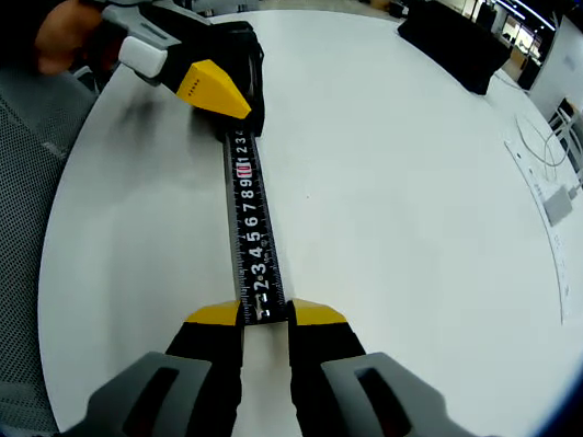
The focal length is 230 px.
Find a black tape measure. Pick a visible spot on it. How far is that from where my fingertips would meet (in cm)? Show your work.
Where the fingertips would meet: pixel (265, 299), depth ≈ 12.5 cm
Black tape measure: pixel (255, 265), depth ≈ 12.4 cm
Ahead = object depth − fingertip depth = 12.4 − 12.5 = -0.1 cm
Right of the fingertips ≈ -0.6 cm
Down from the fingertips ≈ -2.2 cm
Distance = √(ahead² + right² + down²) = √((-0.1)² + (-0.6)² + (-2.2)²) = 2.3 cm
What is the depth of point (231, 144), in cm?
16.8
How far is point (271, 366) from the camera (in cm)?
10.5
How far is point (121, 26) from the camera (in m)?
0.11
